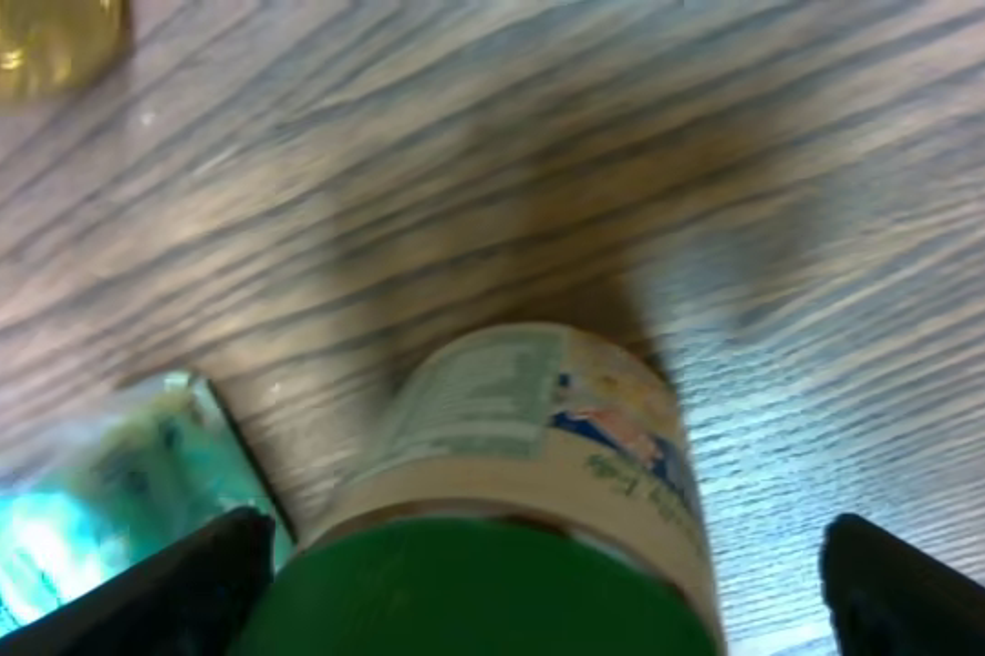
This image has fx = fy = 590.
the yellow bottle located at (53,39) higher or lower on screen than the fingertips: Higher
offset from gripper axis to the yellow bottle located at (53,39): Left: 9.4 cm, then up: 7.4 cm
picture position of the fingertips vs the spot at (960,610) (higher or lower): Higher
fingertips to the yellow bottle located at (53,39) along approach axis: 4.8 cm
